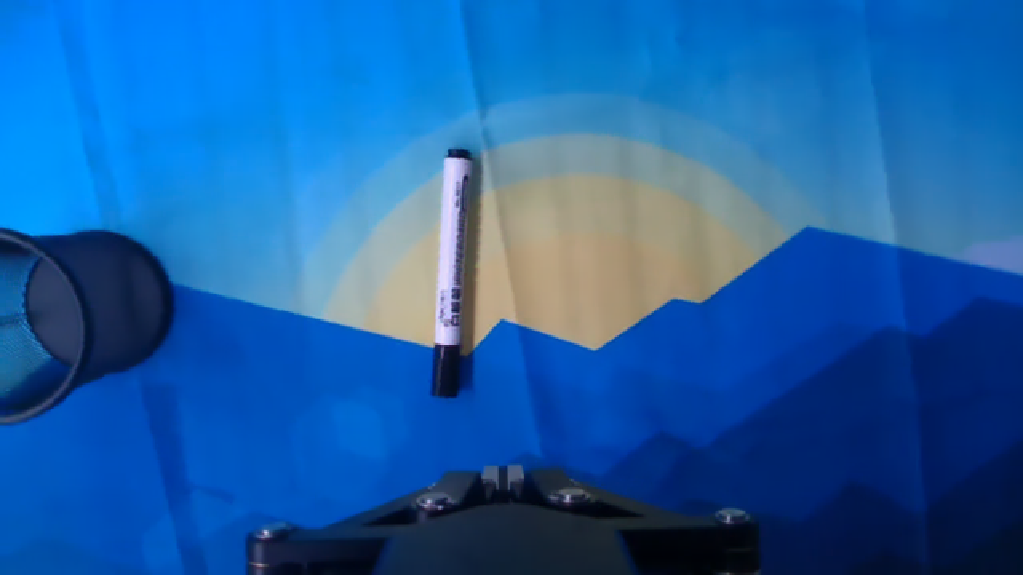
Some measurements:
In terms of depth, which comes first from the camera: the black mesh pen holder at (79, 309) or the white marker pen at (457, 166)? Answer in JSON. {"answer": "black mesh pen holder"}
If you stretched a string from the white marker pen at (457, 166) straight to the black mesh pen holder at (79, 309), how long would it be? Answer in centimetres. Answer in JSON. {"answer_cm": 20}
